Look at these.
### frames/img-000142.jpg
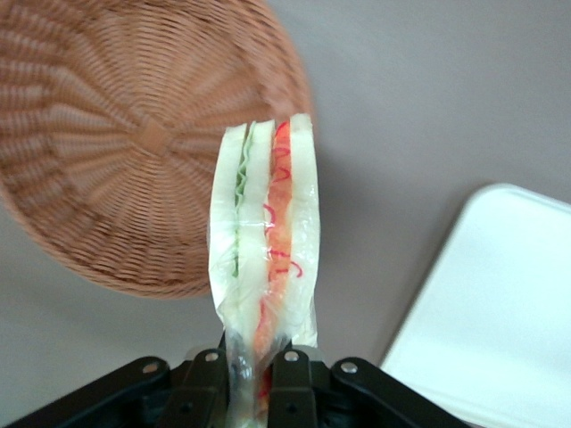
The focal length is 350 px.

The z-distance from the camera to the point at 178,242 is 355 millimeters.
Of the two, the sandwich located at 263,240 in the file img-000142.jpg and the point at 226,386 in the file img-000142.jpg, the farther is the sandwich located at 263,240 in the file img-000142.jpg.
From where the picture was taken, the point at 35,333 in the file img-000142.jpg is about 423 millimeters away.
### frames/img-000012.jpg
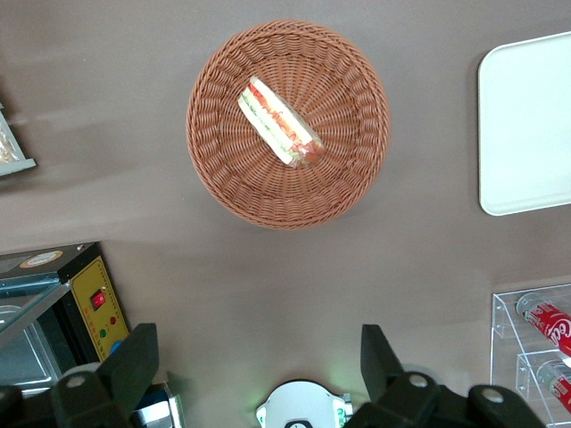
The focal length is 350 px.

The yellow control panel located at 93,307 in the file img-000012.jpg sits 570 millimeters from the camera.
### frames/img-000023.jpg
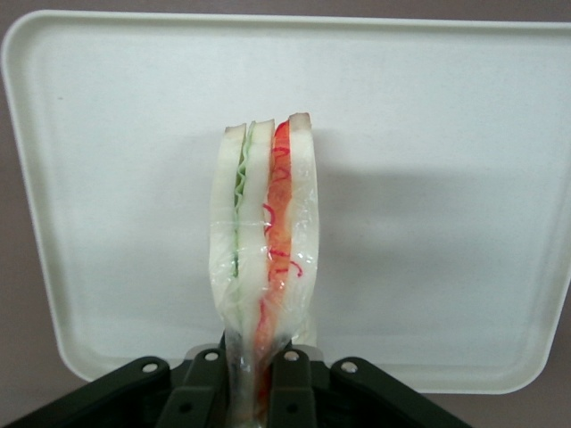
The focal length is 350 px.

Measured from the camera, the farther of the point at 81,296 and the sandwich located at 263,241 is the point at 81,296.
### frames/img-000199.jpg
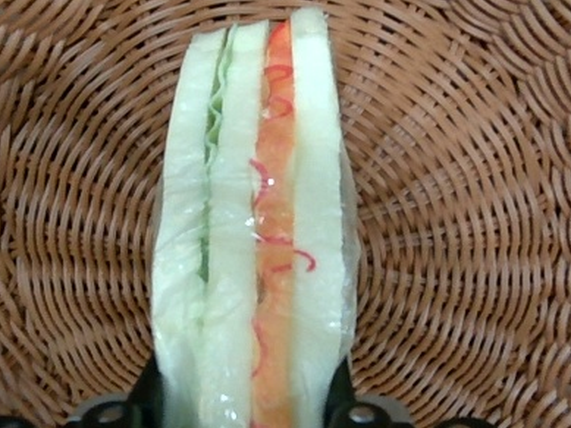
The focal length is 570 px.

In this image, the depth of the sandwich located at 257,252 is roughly 145 millimeters.
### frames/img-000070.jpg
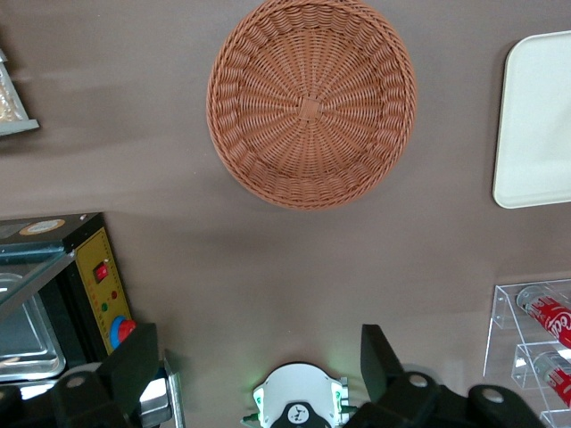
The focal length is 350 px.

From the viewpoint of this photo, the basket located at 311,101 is 518 millimeters away.
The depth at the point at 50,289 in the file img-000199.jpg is 234 millimeters.
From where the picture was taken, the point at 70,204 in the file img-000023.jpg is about 244 millimeters away.
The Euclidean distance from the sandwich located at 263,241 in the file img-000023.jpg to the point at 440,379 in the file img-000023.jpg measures 233 millimeters.
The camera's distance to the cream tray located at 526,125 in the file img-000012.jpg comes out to 542 millimeters.
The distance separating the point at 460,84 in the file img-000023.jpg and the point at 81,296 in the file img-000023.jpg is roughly 309 millimeters.
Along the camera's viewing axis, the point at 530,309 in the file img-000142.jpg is 362 millimeters out.
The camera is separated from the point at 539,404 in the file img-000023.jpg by 292 millimeters.
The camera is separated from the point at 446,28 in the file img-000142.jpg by 288 millimeters.
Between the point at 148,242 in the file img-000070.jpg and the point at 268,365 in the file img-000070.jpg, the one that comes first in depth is the point at 148,242 in the file img-000070.jpg.
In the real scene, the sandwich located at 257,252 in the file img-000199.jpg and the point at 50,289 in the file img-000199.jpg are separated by 128 millimeters, point to point.
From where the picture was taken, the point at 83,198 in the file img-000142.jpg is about 346 millimeters away.
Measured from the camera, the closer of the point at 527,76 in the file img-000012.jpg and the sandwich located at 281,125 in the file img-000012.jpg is the sandwich located at 281,125 in the file img-000012.jpg.
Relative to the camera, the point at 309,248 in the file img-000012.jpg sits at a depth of 615 millimeters.
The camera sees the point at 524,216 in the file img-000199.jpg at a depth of 212 millimeters.
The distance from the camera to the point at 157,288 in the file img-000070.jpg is 644 millimeters.
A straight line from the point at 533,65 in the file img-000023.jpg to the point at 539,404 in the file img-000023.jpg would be 272 millimeters long.
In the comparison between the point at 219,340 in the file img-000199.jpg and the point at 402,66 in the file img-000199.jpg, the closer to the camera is the point at 219,340 in the file img-000199.jpg.
